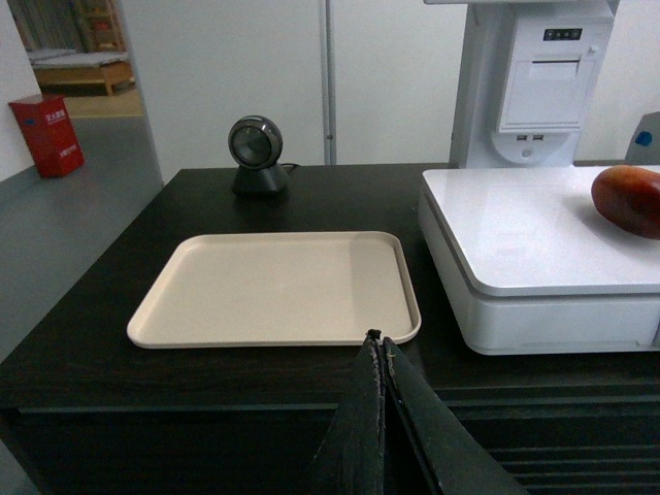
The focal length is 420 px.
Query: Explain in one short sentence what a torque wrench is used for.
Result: It tightens a bolt or nut to a specific torque.
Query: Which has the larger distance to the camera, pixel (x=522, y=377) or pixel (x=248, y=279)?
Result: pixel (x=248, y=279)
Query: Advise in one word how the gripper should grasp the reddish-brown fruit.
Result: Gently
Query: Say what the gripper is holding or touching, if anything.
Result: Nothing
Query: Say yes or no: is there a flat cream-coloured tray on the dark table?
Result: Yes
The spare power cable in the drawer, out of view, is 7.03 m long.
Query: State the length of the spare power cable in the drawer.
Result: 7.03 m
